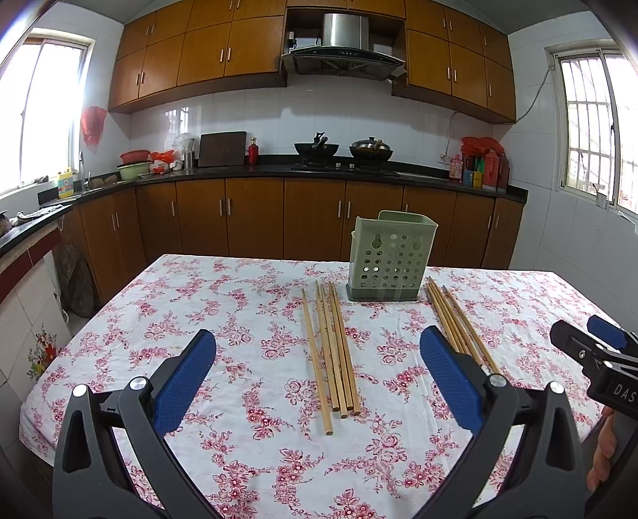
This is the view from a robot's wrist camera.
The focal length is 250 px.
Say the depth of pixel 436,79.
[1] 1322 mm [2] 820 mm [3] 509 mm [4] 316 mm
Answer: [1]
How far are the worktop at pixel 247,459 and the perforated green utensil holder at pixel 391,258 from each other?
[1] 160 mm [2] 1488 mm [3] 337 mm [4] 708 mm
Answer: [3]
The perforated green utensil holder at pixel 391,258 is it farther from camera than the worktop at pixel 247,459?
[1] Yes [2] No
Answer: [1]
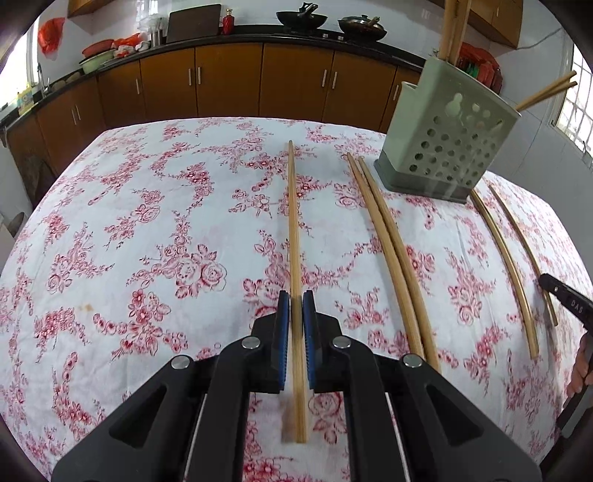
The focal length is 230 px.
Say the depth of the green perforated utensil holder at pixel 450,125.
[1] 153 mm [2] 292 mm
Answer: [1]
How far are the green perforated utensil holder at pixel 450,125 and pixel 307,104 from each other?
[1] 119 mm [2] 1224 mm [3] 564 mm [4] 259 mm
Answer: [2]
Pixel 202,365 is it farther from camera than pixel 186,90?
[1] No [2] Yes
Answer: [1]
